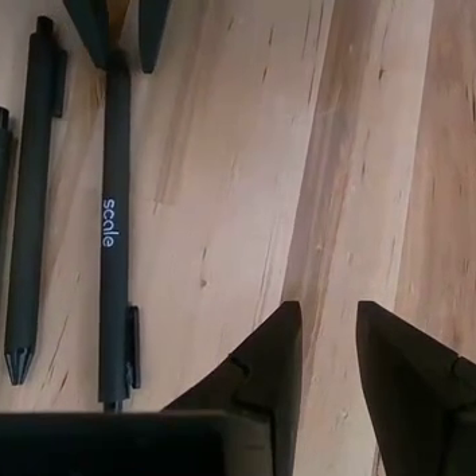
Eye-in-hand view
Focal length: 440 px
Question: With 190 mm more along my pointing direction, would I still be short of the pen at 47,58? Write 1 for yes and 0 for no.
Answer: 0

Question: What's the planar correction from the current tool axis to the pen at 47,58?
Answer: 112 mm to the left / 65 mm up.

